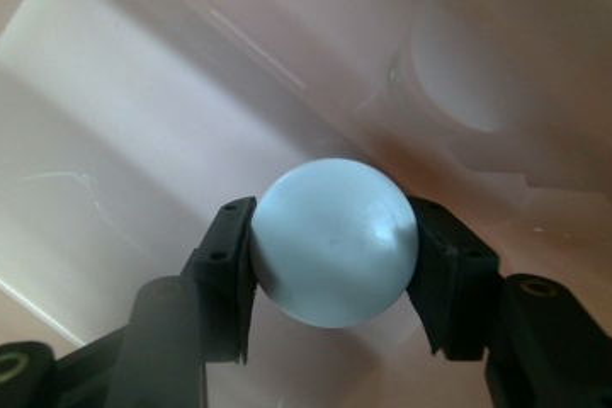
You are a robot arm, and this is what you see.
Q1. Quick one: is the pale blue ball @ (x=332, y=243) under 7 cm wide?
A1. Yes.

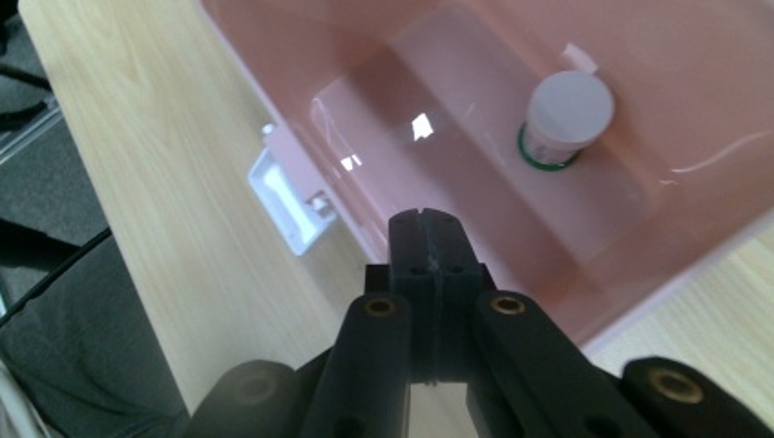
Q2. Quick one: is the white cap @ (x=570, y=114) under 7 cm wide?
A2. Yes.

